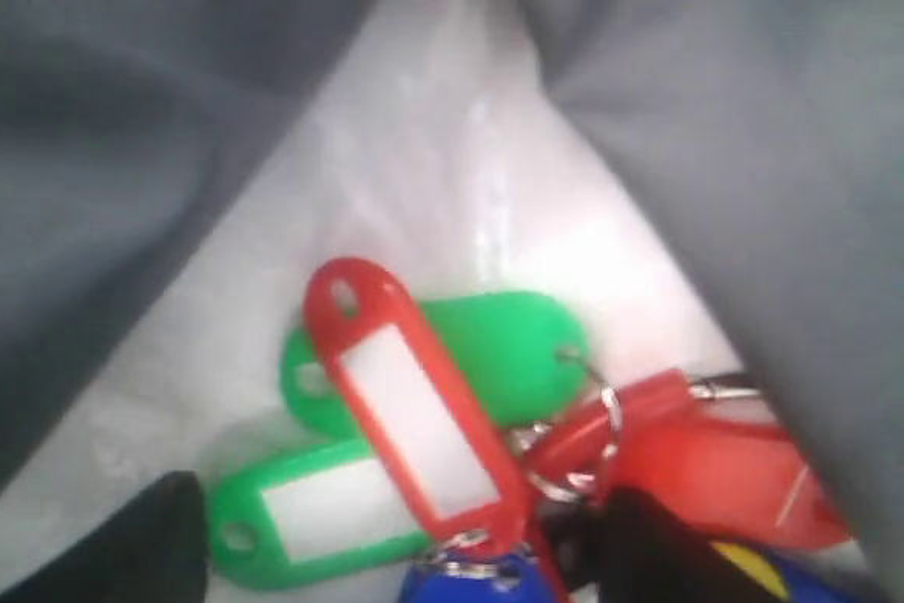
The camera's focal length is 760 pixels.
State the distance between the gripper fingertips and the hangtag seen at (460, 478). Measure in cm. The Euclidean distance from the gripper fingertips to the hangtag seen at (460, 478) is 1.5 cm.
